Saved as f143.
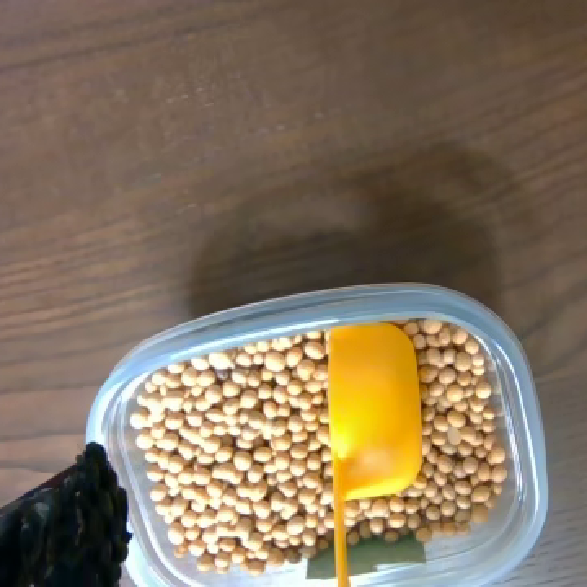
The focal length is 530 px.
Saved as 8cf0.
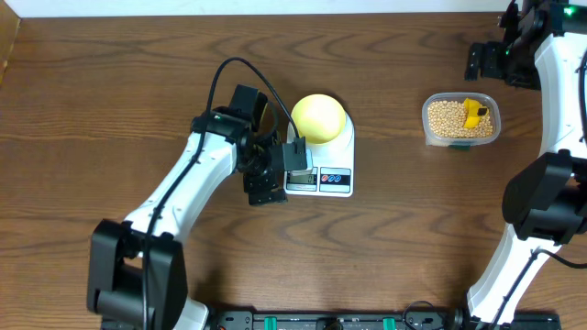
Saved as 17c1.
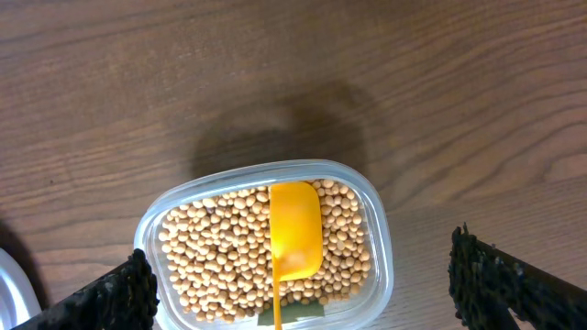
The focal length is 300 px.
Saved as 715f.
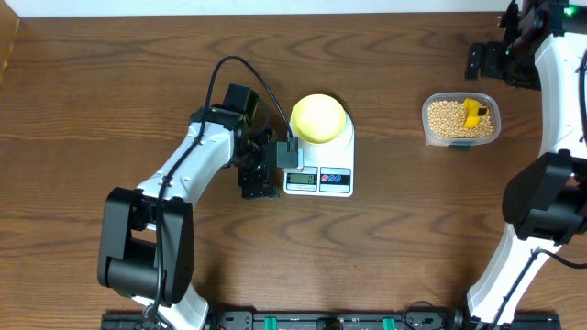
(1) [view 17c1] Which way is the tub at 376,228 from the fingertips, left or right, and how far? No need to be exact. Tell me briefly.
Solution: 5cm right, approximately.
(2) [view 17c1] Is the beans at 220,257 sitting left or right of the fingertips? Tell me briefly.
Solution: Left!
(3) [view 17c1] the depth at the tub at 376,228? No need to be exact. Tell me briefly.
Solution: Approximately 19cm.
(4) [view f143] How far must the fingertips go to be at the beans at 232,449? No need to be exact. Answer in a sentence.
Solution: It's 12cm.
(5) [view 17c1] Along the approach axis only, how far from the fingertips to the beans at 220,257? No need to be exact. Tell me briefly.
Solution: 9cm.
